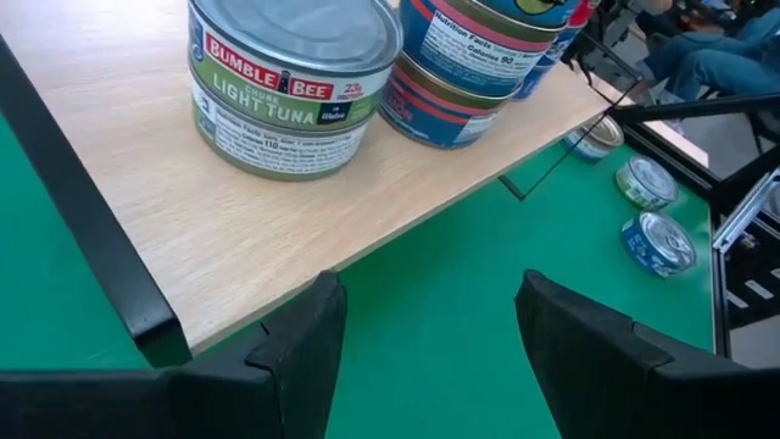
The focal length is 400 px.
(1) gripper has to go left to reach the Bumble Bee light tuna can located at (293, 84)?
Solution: Yes
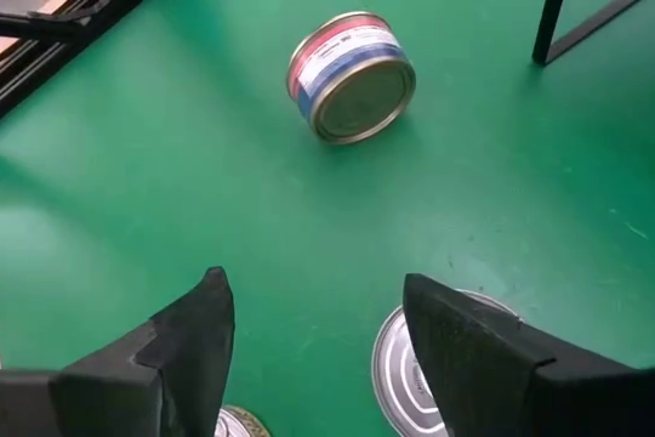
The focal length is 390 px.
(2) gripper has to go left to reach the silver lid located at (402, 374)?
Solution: No
